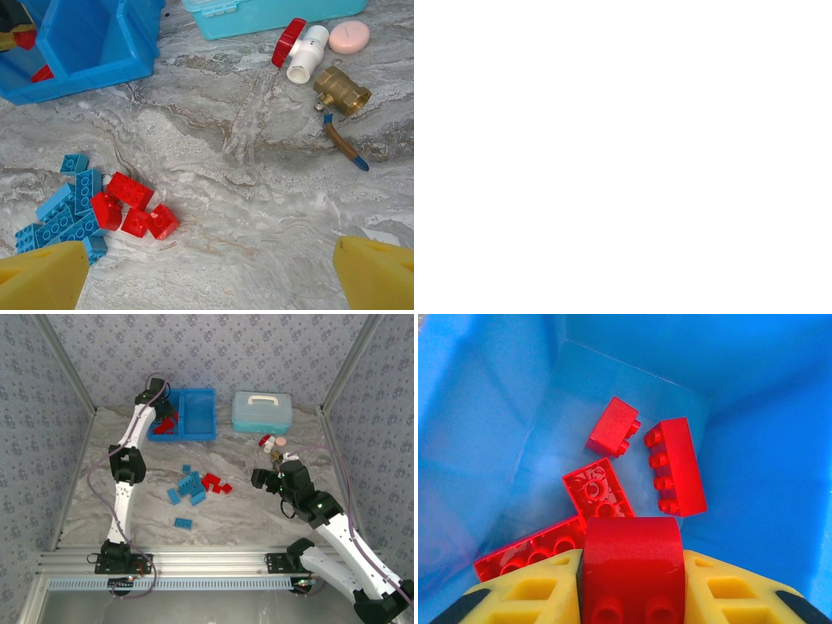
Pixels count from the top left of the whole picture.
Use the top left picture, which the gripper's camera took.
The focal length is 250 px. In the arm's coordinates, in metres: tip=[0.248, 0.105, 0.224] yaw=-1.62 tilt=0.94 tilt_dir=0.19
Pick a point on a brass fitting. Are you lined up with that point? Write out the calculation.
Brass fitting: pixel (342, 90)
Where the gripper would land if lowered vertically: (273, 268)
Offset right in the image: about 0.107 m
Offset up in the image: about 0.183 m
Image right, in the arm's axes = (cos(yaw), sin(yaw)) = (cos(-1.62), sin(-1.62)) = (-0.049, -0.999)
Image up, in the arm's axes = (-sin(yaw), cos(yaw)) = (0.999, -0.049)
Move = offset right * image right + offset up * image up = 0.107 * (-0.049, -0.999) + 0.183 * (0.999, -0.049) = (0.178, -0.116) m
New position = tip + move = (0.248, 0.105) + (0.178, -0.116) = (0.426, -0.011) m
Length of the move = sqrt(0.178^2 + (-0.116)^2) = 0.212 m
Lined up (within 0.02 m)? 0.212 >= 0.02, so no
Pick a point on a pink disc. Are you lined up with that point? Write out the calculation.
Pink disc: pixel (350, 35)
Where the gripper would land if lowered vertically: (273, 268)
Offset right in the image: about 0.141 m
Offset up in the image: about 0.277 m
Image right, in the arm's axes = (cos(yaw), sin(yaw)) = (cos(-1.62), sin(-1.62)) = (-0.049, -0.999)
Image up, in the arm's axes = (-sin(yaw), cos(yaw)) = (0.999, -0.049)
Move = offset right * image right + offset up * image up = 0.141 * (-0.049, -0.999) + 0.277 * (0.999, -0.049) = (0.270, -0.154) m
New position = tip + move = (0.248, 0.105) + (0.270, -0.154) = (0.518, -0.049) m
Length of the move = sqrt(0.270^2 + (-0.154)^2) = 0.311 m
Lined up (within 0.02 m)? 0.311 >= 0.02, so no
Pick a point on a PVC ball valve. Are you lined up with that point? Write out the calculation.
PVC ball valve: pixel (297, 48)
Where the gripper would land if lowered vertically: (273, 268)
Offset right in the image: about 0.070 m
Offset up in the image: about 0.261 m
Image right, in the arm's axes = (cos(yaw), sin(yaw)) = (cos(-1.62), sin(-1.62)) = (-0.049, -0.999)
Image up, in the arm's axes = (-sin(yaw), cos(yaw)) = (0.999, -0.049)
Move = offset right * image right + offset up * image up = 0.070 * (-0.049, -0.999) + 0.261 * (0.999, -0.049) = (0.257, -0.083) m
New position = tip + move = (0.248, 0.105) + (0.257, -0.083) = (0.505, 0.022) m
Length of the move = sqrt(0.257^2 + (-0.083)^2) = 0.270 m
Lined up (within 0.02 m)? 0.270 >= 0.02, so no
